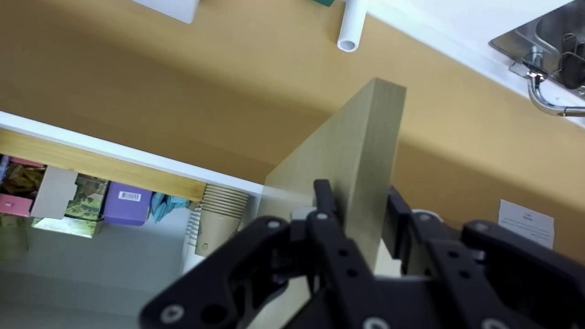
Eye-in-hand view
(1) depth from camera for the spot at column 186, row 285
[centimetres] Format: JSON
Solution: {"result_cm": 8.9}
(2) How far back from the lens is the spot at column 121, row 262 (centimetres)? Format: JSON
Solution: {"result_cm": 69.5}
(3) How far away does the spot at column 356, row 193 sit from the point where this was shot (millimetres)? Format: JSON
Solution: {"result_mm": 149}
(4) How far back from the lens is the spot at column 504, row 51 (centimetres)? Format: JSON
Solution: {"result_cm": 120.4}
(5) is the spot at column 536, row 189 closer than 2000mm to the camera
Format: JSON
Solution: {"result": true}
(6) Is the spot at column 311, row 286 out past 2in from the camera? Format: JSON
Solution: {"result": true}
